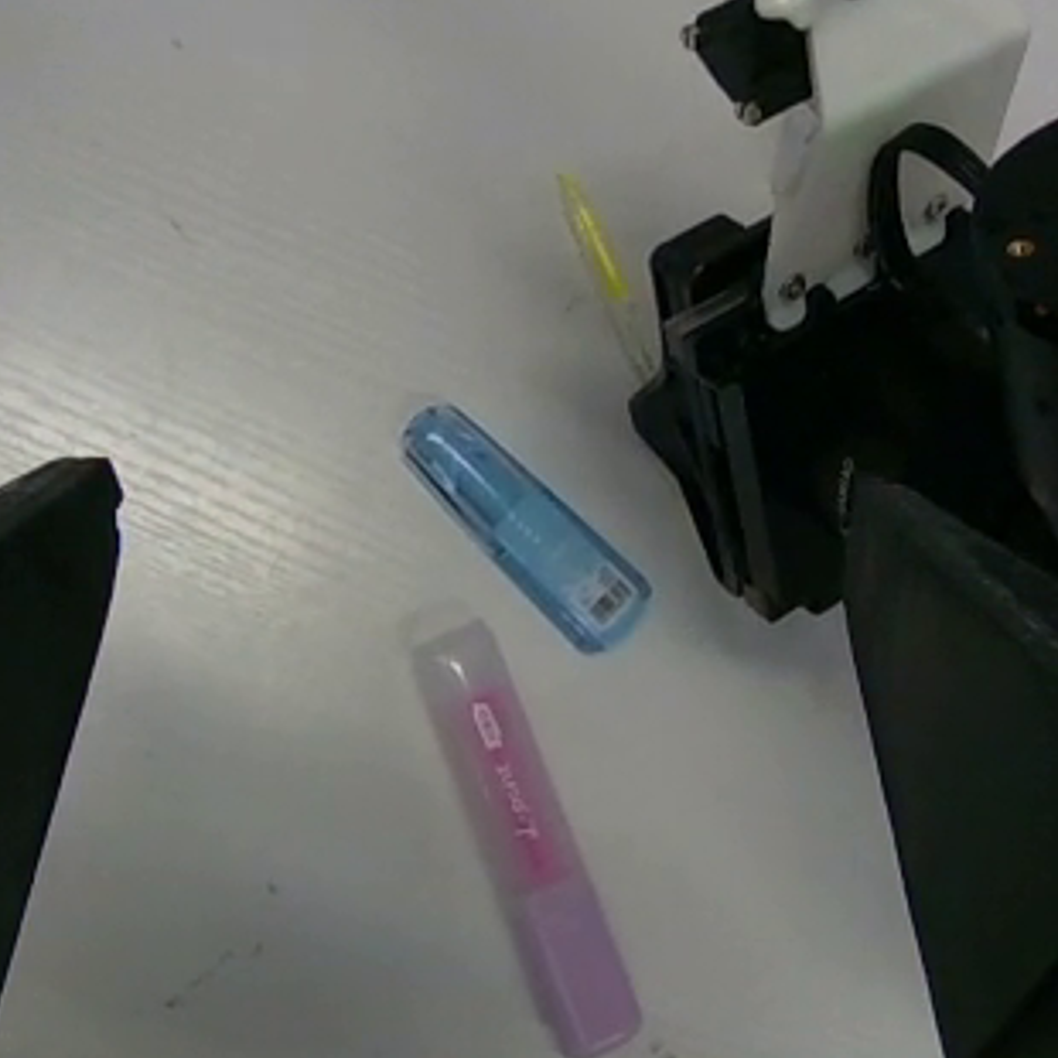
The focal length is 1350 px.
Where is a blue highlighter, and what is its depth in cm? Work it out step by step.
Position in the image: (527, 534)
Opposite edges: (415, 417), (630, 632)
Span in pixels = sqrt((630 - 415)**2 + (632 - 417)**2) = 304 px
Actual span ~ 8.6 cm
Depth = focal length * actual span / span in pixels = 1350 * 8.6 / 304 = 38.2 cm
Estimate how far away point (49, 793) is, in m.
0.131
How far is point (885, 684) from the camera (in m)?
0.130
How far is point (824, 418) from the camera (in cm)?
28.7
